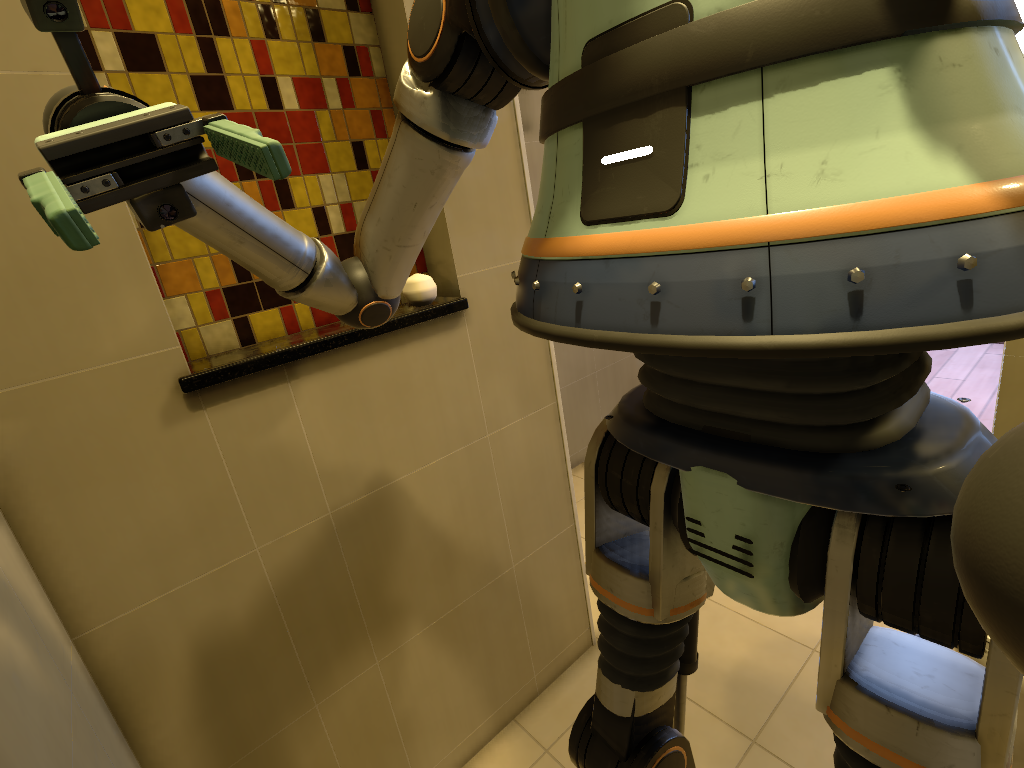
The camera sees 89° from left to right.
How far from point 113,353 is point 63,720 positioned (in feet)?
1.280

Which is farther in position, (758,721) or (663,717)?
(758,721)

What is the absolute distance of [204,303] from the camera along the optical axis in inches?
30.38

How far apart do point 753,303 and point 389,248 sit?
41.4cm

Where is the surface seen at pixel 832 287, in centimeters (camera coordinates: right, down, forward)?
(14.6, -4.4, 23.7)

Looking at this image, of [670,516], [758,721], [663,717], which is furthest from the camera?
[758,721]

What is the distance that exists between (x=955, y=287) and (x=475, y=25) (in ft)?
1.179

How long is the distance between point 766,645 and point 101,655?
4.411ft

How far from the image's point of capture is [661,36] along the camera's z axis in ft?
0.863

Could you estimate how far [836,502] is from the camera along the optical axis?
13.85 inches

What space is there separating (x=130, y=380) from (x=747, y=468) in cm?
70.7

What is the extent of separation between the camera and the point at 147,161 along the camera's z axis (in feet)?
1.065

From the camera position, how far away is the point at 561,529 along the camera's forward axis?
1.223m

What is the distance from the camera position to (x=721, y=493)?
1.344 feet

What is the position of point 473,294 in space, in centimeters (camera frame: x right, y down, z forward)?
(-7.2, -16.7, 96.7)

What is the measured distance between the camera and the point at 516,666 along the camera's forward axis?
1.189 meters

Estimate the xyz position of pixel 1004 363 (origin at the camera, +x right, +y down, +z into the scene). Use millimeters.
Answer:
(1677, -70, 1768)

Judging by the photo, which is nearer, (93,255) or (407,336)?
(93,255)

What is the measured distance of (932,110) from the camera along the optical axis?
0.755ft

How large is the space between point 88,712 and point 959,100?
36.25 inches

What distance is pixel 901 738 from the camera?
0.370m

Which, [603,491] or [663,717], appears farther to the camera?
[663,717]

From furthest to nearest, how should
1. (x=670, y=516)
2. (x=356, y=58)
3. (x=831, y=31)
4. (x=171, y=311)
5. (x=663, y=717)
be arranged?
(x=356, y=58) → (x=171, y=311) → (x=663, y=717) → (x=670, y=516) → (x=831, y=31)
